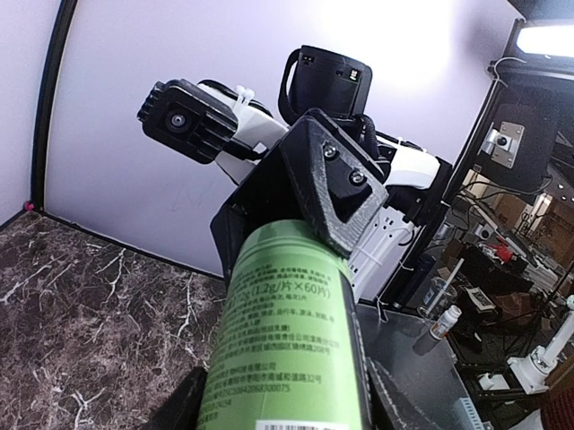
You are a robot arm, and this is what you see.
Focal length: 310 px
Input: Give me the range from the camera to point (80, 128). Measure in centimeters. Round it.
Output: 61 centimeters
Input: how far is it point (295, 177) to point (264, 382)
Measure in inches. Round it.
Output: 4 inches
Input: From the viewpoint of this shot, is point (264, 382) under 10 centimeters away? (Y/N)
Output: Y
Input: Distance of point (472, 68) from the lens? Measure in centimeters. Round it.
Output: 58 centimeters
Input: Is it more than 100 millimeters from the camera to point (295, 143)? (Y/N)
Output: Y
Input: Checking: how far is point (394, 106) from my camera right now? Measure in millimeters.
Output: 620 millimeters
